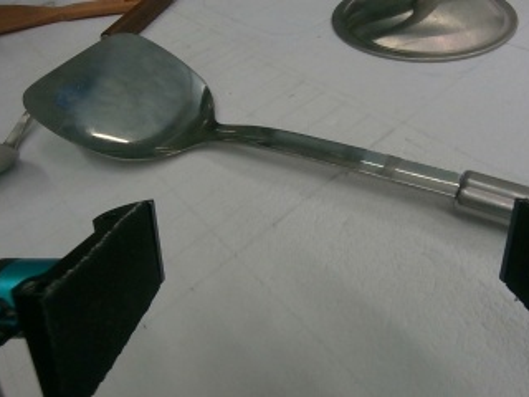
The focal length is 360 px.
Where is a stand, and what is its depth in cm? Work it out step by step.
Pixel: (425, 25)
Edges: (334, 31), (514, 31)
Apparent size = 514 - 334 = 180 px
Actual size ≈ 13.2 cm
Depth = focal length * actual size / apparent size = 360 * 13.2 / 180 = 26.4 cm
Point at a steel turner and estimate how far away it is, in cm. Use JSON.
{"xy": [139, 101], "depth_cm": 21.5}
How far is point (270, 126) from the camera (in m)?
0.221
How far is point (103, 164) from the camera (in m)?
0.214
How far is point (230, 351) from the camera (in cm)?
13.7
